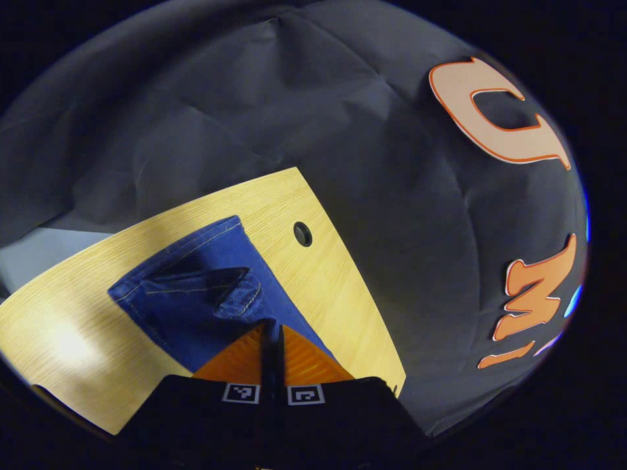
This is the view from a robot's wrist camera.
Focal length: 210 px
Between point x=191, y=352 and the wall at x=222, y=111, which is nearer the lens? Point x=191, y=352.
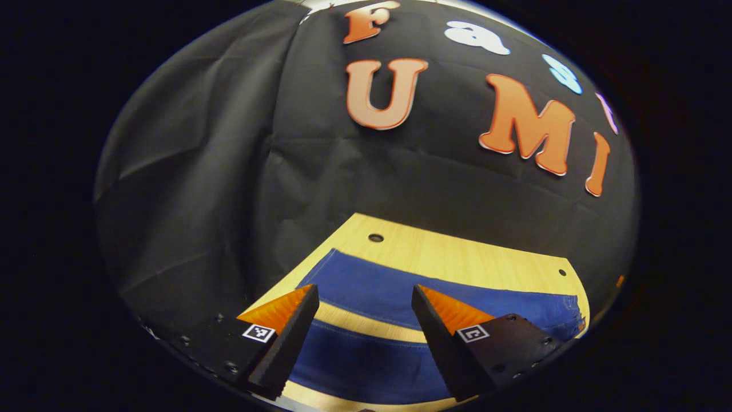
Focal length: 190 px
Between point x=284, y=118 and the blue jeans at x=377, y=286, which is nearer the lens? The blue jeans at x=377, y=286.
